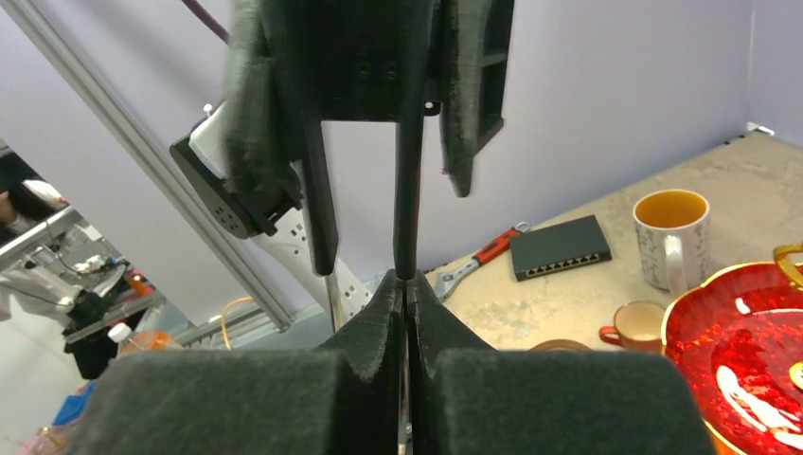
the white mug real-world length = 14 centimetres
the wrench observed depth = 79 centimetres
